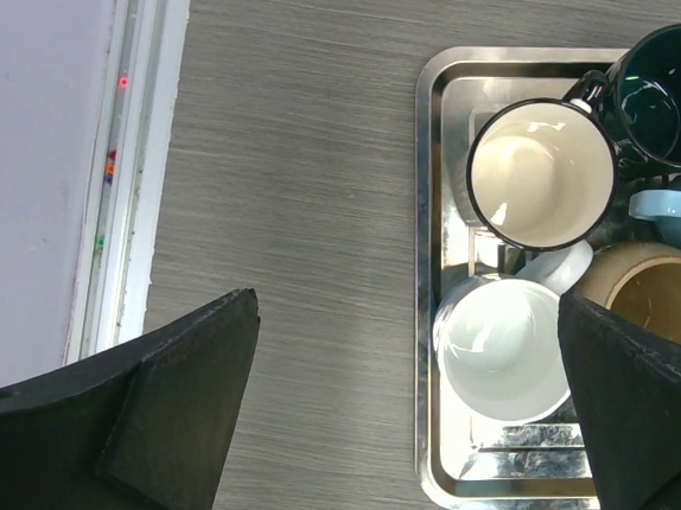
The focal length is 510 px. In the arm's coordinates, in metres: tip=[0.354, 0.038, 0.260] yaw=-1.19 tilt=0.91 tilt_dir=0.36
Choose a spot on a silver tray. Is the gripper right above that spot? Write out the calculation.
Silver tray: pixel (428, 250)
Spot straight below the gripper: (402, 275)
Offset right in the picture ≈ 0.020 m
Offset up in the picture ≈ 0.019 m
Picture right, in the arm's axes = (cos(yaw), sin(yaw)) = (cos(-1.19), sin(-1.19)) = (0.372, -0.928)
Picture up, in the arm's axes = (-sin(yaw), cos(yaw)) = (0.928, 0.372)
Move = offset right × picture right + offset up × picture up = 0.020 × (0.372, -0.928) + 0.019 × (0.928, 0.372) = (0.025, -0.011) m
Goal = tip + move = (0.354, 0.038) + (0.025, -0.011) = (0.379, 0.027) m
Distance to move = √(0.025² + (-0.011)²) = 0.027 m
Lined up (within 0.02 m)? 0.027 ≥ 0.02, so no
